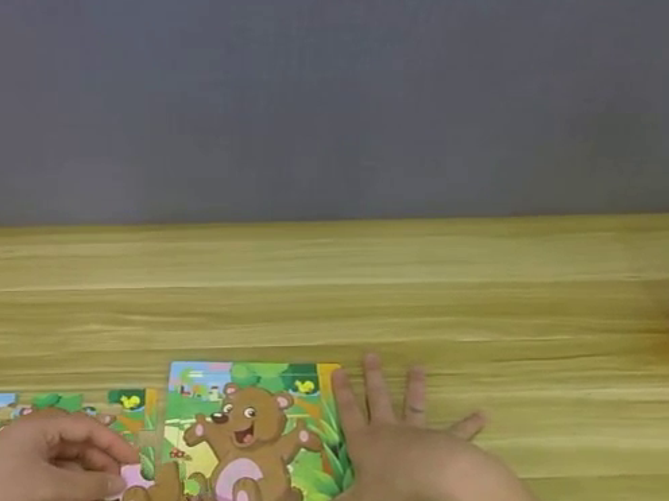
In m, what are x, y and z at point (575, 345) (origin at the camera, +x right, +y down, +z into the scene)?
(0.214, 0.096, 0.583)

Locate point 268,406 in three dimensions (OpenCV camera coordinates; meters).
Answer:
(-0.054, 0.143, 0.489)

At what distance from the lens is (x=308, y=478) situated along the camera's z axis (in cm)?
44.7

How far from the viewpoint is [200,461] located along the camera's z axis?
0.445 meters

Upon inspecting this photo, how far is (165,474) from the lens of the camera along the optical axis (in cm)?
41.1

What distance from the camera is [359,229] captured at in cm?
65.7

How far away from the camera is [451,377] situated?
535mm

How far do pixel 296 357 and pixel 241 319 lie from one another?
64 mm

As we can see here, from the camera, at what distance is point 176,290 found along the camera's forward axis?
564mm

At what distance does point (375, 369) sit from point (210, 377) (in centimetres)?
14.1

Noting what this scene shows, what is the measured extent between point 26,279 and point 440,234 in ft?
1.397

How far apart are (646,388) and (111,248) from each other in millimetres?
506

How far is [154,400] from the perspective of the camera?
479mm

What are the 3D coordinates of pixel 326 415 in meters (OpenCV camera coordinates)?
(-0.006, 0.149, 0.492)

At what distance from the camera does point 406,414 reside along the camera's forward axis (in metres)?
0.473

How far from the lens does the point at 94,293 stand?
552mm
